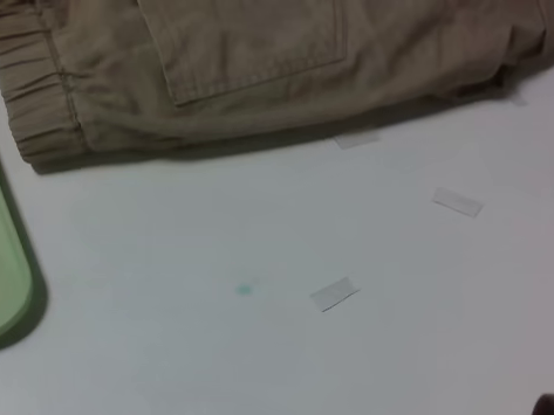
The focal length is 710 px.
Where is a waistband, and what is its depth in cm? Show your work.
Pixel: (36, 94)
Endpoints: (1, 87), (62, 69)
Apparent size = √((62 − 1)² + (87 − 69)²) = 64 px
True size ≈ 4.1 cm
Distance from the camera = focal length × true size / apparent size = 710 × 4.1 / 64 = 45.5 cm
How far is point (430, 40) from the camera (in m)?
0.494
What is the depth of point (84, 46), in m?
0.478
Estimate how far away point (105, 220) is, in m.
0.452
